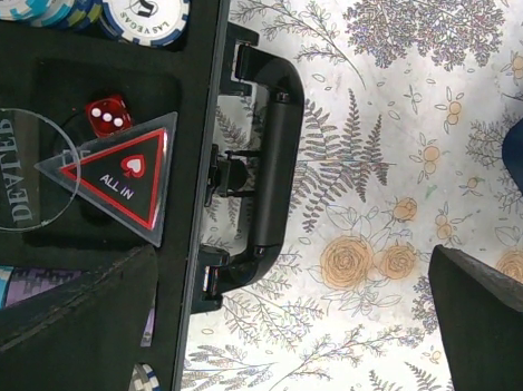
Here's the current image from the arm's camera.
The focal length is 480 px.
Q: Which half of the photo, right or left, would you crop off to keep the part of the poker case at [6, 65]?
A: right
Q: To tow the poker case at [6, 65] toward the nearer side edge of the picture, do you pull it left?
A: yes
